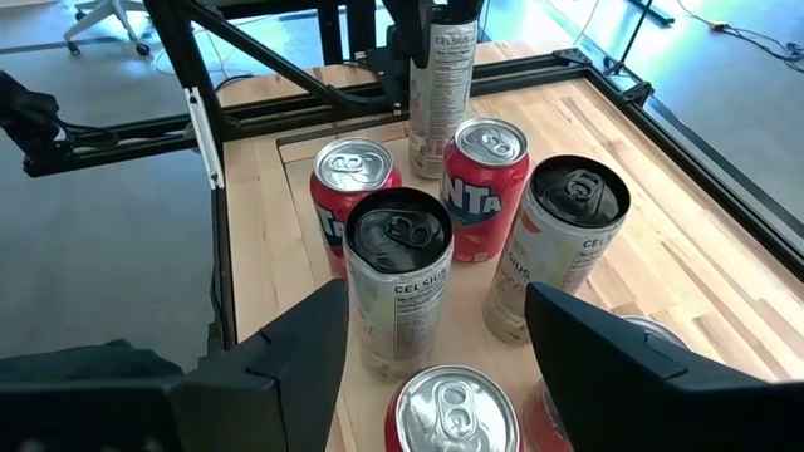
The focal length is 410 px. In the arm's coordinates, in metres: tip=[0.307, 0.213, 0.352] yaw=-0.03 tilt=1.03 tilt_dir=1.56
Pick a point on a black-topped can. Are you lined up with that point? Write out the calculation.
Black-topped can: pixel (575, 199)
Spot straight below the gripper: (437, 399)
Error right in the image ~ 0.079 m
Error up in the image ~ 0.097 m
Image right, in the arm's axes = (cos(yaw), sin(yaw)) = (cos(-0.03), sin(-0.03)) = (1.000, -0.030)
Image up, in the arm's axes = (-sin(yaw), cos(yaw)) = (0.030, 1.000)
Move = error right * image right + error up * image up = 0.079 * (1.000, -0.030) + 0.097 * (0.030, 1.000) = (0.082, 0.095) m
New position = tip + move = (0.307, 0.213) + (0.082, 0.095) = (0.389, 0.308) m
Distance to move = sqrt(0.082**2 + 0.095**2) = 0.125 m
Lined up (within 0.02 m)? 0.125 >= 0.02, so no
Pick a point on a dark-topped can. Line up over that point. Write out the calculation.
Dark-topped can: pixel (397, 244)
Spot straight below the gripper: (437, 399)
Error right in the image ~ -0.018 m
Error up in the image ~ 0.062 m
Image right, in the arm's axes = (cos(yaw), sin(yaw)) = (cos(-0.03), sin(-0.03)) = (1.000, -0.030)
Image up, in the arm's axes = (-sin(yaw), cos(yaw)) = (0.030, 1.000)
Move = error right * image right + error up * image up = -0.018 * (1.000, -0.030) + 0.062 * (0.030, 1.000) = (-0.016, 0.063) m
New position = tip + move = (0.307, 0.213) + (-0.016, 0.063) = (0.291, 0.276) m
Distance to move = sqrt((-0.016)**2 + 0.063**2) = 0.065 m
Lined up to begin with (within 0.02 m)? 0.065 >= 0.02, so no
